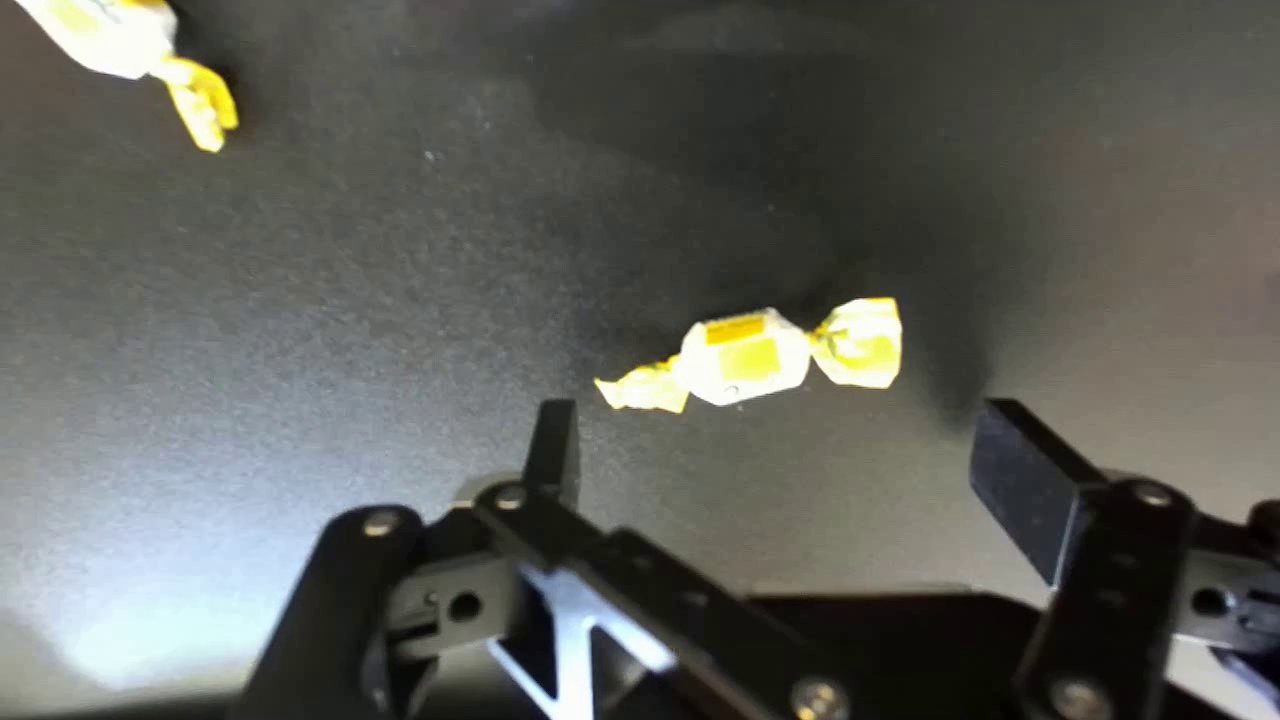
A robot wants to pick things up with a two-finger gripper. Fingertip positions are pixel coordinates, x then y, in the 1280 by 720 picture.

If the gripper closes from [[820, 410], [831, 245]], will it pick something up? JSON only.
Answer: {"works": true}

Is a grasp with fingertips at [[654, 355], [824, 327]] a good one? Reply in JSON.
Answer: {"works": false, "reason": "too_narrow"}

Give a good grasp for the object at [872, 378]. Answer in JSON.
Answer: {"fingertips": [[718, 264], [755, 411]]}

